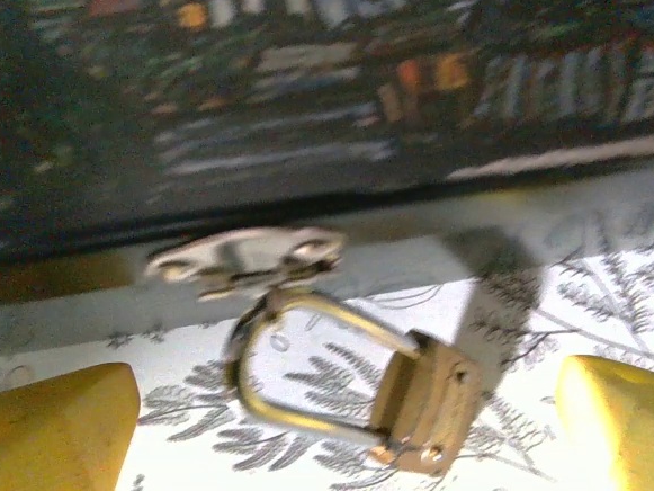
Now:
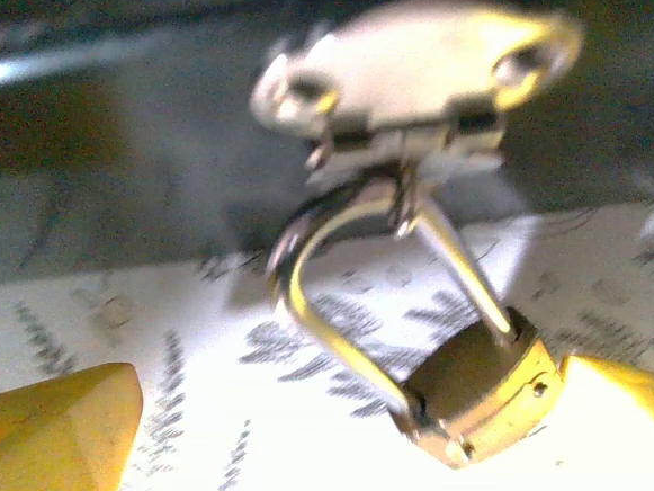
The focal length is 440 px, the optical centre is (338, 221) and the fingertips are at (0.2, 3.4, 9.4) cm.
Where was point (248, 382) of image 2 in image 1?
[142, 442]
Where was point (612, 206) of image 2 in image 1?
[453, 282]
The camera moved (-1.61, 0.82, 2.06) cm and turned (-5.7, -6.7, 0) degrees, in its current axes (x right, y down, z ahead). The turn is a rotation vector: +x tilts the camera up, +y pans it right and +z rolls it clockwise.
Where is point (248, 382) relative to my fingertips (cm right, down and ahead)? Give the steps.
In image 1: (142, 442)
Lens distortion: small
Without the rotation = (142, 442) rotated by (5.7, 6.7, 0) degrees = (208, 382)
Parallax in x = 208 - 248 = -40 px
Pixels from centre = 208 - 338 = -130 px
Depth = (focal length × move right - pixels from centre × move ahead) / parallax = (440 × (-1.61) - (-130) × 2.06) / (-40) = (-708.4 - (-267.8)) / (-40) = -440.6 / (-40) = 11.0 cm
Right of the camera = (x - centre x) × depth / focal length = (248 - 338) × 11.0 / 440 = -2.2 cm
Down from the camera = (y - centre y) × depth / focal length = (382 - 221) × 11.0 / 440 = 4.0 cm
Offset = (right, down, depth) - fingertips = (-2.2, 4.0, 11.0) - (0.2, 3.4, 9.4) = (-2.4, 0.6, 1.6) cm
Between the fingers? maybe
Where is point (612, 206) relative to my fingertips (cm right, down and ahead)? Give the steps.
In image 1: (453, 282)
Lens distortion: small
Without the rotation = (453, 282) rotated by (5.7, 6.7, 0) degrees = (509, 239)
Parallax in x = 509 - 612 = -103 px
Pixels from centre = 509 - 338 = 171 px
Depth = (focal length × move right - pixels from centre × move ahead) / parallax = (440 × (-1.61) - 171 × 2.06) / (-103) = (-708.4 - 352.26) / (-103) = -1060.66 / (-103) = 10.3 cm
Right of the camera = (x - centre x) × depth / focal length = (612 - 338) × 10.3 / 440 = 6.4 cm
Down from the camera = (y - centre y) × depth / focal length = (206 - 221) × 10.3 / 440 = -0.4 cm
Offset = (right, down, depth) - fingertips = (6.4, -0.4, 10.3) - (0.2, 3.4, 9.4) = (6.2, -3.8, 0.9) cm
Between the fingers? no
